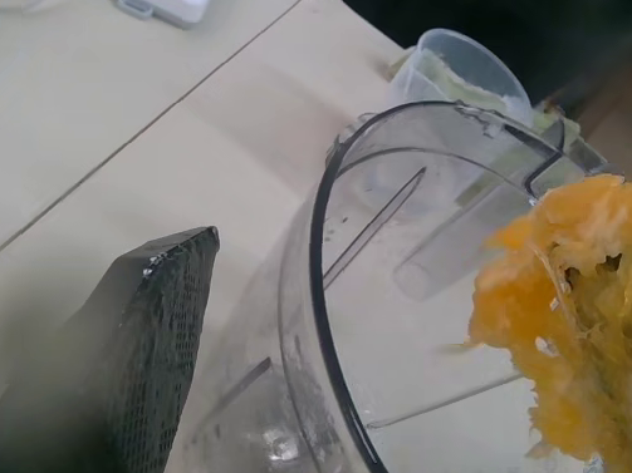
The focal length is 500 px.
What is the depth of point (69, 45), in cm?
30.3
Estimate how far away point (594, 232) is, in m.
0.092
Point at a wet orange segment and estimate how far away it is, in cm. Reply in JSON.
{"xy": [594, 329], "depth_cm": 8.8}
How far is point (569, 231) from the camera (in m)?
0.097
